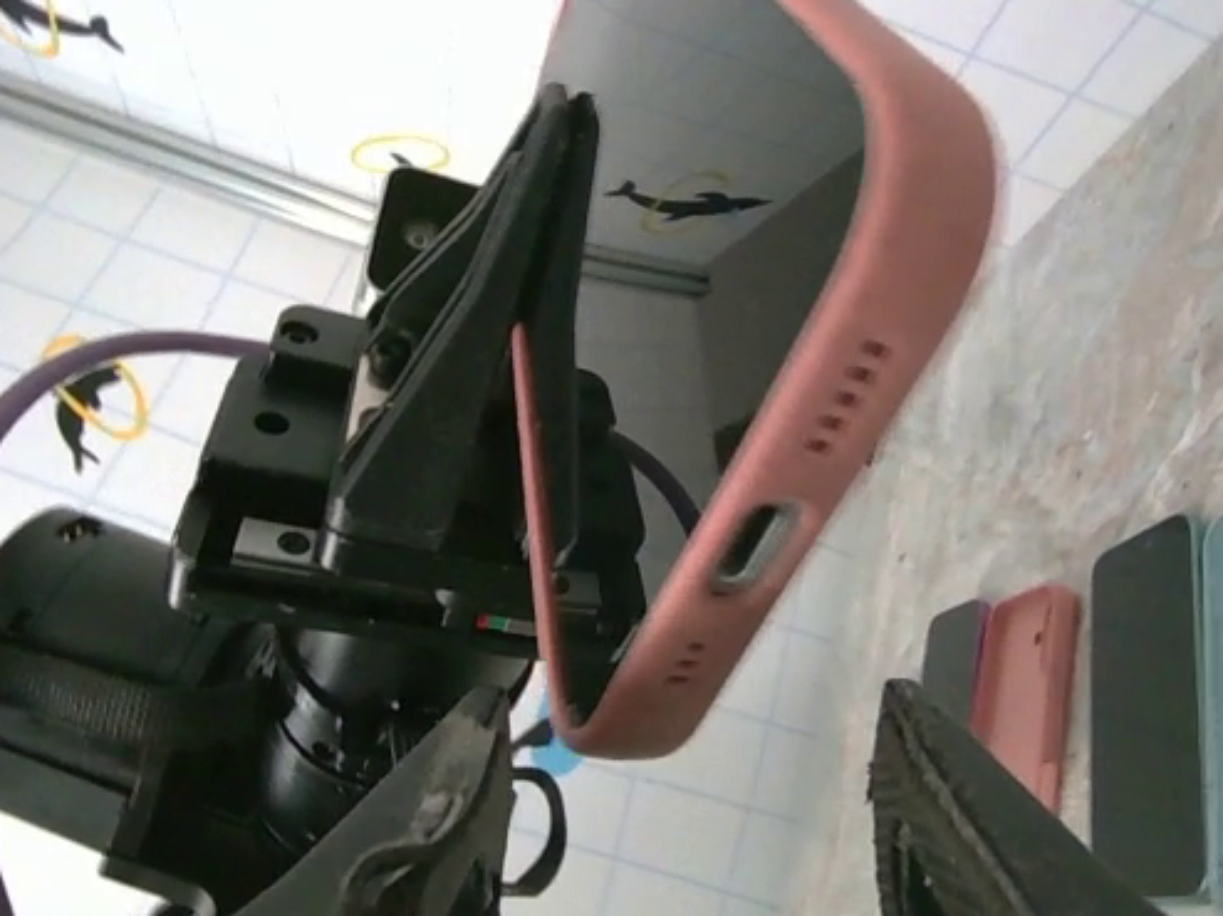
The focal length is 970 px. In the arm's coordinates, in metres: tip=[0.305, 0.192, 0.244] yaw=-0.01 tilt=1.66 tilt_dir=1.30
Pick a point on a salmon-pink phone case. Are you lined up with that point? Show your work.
Salmon-pink phone case: at (904, 268)
Where the gripper would land if lowered straight down: (696, 736)
Gap right in the image ≈ 0.049 m
Gap up in the image ≈ -0.024 m, after correcting for the viewing angle (in raw pixels, the point is above the landing spot)
Image right, in the arm's axes = (cos(yaw), sin(yaw)) = (cos(-0.01), sin(-0.01)) = (1.000, -0.010)
Image up, in the arm's axes = (-sin(yaw), cos(yaw)) = (0.010, 1.000)
Move = gap right * image right + gap up * image up = 0.049 * (1.000, -0.010) + (-0.024) * (0.010, 1.000) = (0.049, -0.024) m
Target = tip + move = (0.305, 0.192) + (0.049, -0.024) = (0.354, 0.168) m
Distance to move = sqrt(0.049^2 + (-0.024)^2) = 0.055 m
Lined up (within 0.02 m)? 0.055 >= 0.02, so no
